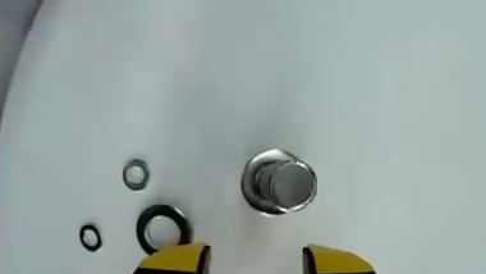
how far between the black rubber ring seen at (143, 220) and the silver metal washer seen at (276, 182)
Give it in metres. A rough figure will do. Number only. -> 0.10
